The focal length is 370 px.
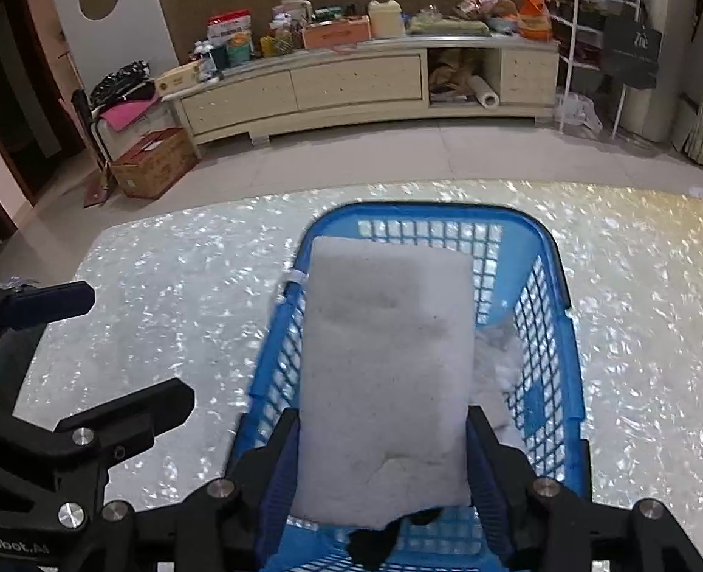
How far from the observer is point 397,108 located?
4.893 ft

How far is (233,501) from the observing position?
68 mm

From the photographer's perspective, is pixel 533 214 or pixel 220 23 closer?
pixel 533 214

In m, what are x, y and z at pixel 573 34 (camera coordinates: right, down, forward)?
(0.848, -1.047, 1.048)

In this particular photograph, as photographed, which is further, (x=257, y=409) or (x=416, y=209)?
(x=416, y=209)

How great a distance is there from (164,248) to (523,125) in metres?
1.57

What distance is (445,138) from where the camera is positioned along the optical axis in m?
1.44

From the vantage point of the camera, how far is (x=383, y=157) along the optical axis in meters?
1.40

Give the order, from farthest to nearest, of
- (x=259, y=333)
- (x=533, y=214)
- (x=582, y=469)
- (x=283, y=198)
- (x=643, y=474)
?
(x=283, y=198), (x=533, y=214), (x=259, y=333), (x=643, y=474), (x=582, y=469)

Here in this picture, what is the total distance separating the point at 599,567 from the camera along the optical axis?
0.18 meters

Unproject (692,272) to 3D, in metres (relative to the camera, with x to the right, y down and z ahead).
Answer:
(0.443, -0.031, 0.336)

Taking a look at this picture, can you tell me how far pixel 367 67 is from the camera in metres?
1.35

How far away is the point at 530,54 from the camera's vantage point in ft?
3.98

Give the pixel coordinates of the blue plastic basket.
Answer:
[553,344]

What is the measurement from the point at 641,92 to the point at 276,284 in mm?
1803

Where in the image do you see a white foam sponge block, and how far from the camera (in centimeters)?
[386,374], 11.0 centimeters

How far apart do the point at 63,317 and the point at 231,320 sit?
24.9cm

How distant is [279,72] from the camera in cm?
136.8

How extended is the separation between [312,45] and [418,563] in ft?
5.24
